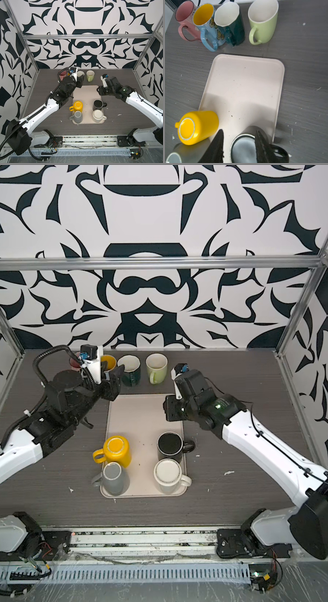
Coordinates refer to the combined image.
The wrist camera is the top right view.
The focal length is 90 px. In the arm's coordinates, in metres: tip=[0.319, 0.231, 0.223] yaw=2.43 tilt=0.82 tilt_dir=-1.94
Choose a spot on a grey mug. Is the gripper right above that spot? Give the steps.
Grey mug: pixel (188, 149)
Where the gripper would land: (261, 119)
Error right in the picture ≈ -0.187 m
Error up in the picture ≈ -0.071 m
Picture right, in the arm's axes = (cos(yaw), sin(yaw)) = (cos(2.43), sin(2.43)) = (-0.757, 0.653)
Picture up, in the arm's axes = (-sin(yaw), cos(yaw)) = (-0.653, -0.757)
Move = error right × picture right + error up × picture up = -0.187 × (-0.757, 0.653) + (-0.071) × (-0.653, -0.757) = (0.188, -0.068) m
Target = tip + move = (0.319, 0.231) + (0.188, -0.068) = (0.507, 0.163) m
Distance to move = √(0.188² + (-0.068)²) = 0.200 m
Lined up (within 0.02 m)? 0.200 ≥ 0.02, so no
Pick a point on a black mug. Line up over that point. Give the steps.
Black mug: pixel (242, 148)
Where the gripper would land: (261, 119)
Error right in the picture ≈ -0.030 m
Error up in the picture ≈ -0.048 m
Picture right, in the arm's axes = (cos(yaw), sin(yaw)) = (cos(2.43), sin(2.43)) = (-0.757, 0.653)
Picture up, in the arm's axes = (-sin(yaw), cos(yaw)) = (-0.653, -0.757)
Move = error right × picture right + error up × picture up = -0.030 × (-0.757, 0.653) + (-0.048) × (-0.653, -0.757) = (0.054, 0.017) m
Target = tip + move = (0.319, 0.231) + (0.054, 0.017) = (0.373, 0.248) m
Distance to move = √(0.054² + 0.017²) = 0.057 m
Lined up before the move (within 0.02 m)? 0.057 ≥ 0.02, so no
